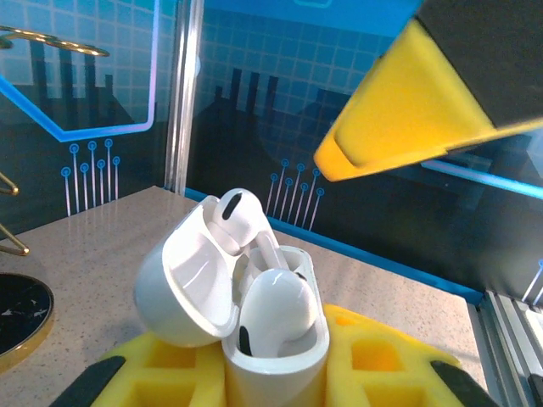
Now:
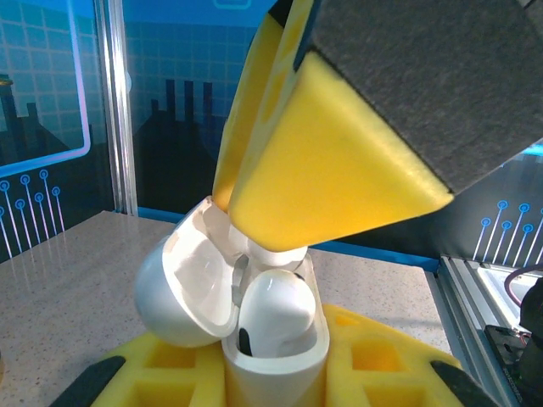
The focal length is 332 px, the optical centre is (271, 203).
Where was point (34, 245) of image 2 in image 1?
[90, 208]
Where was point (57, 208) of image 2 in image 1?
[114, 176]
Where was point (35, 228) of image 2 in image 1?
[93, 192]
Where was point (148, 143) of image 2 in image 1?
[206, 128]
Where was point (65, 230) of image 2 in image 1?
[118, 198]
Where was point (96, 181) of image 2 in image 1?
[152, 156]
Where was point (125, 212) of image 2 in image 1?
[173, 190]
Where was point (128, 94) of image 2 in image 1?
[195, 78]
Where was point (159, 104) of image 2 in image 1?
[222, 92]
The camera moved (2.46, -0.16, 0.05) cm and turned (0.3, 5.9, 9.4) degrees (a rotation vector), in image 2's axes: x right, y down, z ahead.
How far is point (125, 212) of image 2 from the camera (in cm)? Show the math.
Match in image 1: (173, 190)
Lens distortion: small
Without the rotation = (173, 190) rotated by (-0.3, -5.9, -9.4) degrees = (134, 211)
Disparity in x = 134 - 125 = 9 px, too small to triangulate
Depth by eye ≈ 79.8 cm
